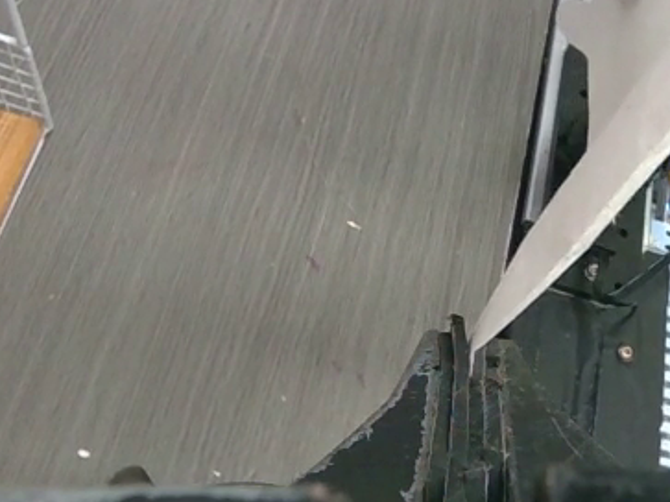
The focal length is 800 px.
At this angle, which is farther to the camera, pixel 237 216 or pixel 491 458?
pixel 237 216

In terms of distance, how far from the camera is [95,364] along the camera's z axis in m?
0.428

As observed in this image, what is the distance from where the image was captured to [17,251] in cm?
44.5

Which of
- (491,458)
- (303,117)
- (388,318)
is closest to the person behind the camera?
(491,458)

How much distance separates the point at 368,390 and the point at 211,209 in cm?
13.5

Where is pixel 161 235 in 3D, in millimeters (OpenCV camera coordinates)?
(-91, -9, 461)

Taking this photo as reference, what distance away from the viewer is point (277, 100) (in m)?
0.508

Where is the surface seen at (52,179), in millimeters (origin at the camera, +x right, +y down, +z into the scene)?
(-148, -38, 463)

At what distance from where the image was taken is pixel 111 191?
1.531 ft

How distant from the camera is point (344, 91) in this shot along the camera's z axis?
1.704 ft

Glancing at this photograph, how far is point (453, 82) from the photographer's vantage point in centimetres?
53.8

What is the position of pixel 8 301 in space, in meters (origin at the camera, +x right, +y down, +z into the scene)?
(-0.159, 0.025, 0.434)

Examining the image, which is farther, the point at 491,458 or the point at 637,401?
the point at 637,401

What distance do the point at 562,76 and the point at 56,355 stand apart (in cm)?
36.5

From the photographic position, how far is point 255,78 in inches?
20.13

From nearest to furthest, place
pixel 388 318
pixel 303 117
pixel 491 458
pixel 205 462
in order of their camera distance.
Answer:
1. pixel 491 458
2. pixel 205 462
3. pixel 388 318
4. pixel 303 117

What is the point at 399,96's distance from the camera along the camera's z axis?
1.722 feet

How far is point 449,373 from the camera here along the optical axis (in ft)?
0.374

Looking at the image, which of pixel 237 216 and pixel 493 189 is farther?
pixel 493 189

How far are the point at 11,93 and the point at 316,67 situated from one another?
0.567 feet

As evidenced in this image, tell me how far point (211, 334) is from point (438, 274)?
13.5 cm

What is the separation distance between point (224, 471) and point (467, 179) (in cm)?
23.0

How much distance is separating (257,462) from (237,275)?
102 millimetres
